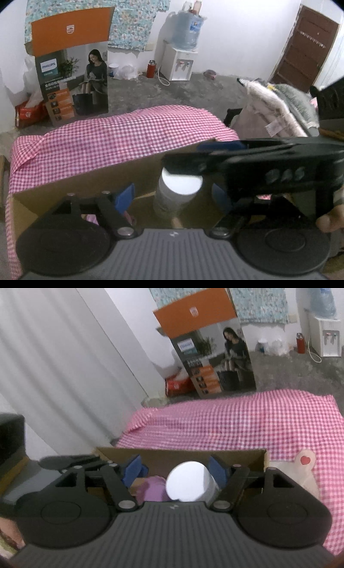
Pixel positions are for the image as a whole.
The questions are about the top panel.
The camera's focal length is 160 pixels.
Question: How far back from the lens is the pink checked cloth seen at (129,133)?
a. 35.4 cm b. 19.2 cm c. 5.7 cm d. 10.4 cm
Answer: a

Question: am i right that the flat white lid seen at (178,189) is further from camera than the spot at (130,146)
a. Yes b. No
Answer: b

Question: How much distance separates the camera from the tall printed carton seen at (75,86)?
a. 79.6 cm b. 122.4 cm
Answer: a

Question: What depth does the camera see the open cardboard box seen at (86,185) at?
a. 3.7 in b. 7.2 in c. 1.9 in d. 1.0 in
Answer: b

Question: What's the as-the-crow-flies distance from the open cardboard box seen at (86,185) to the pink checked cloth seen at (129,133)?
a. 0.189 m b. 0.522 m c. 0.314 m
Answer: a

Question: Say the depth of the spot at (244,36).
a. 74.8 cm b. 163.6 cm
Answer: b

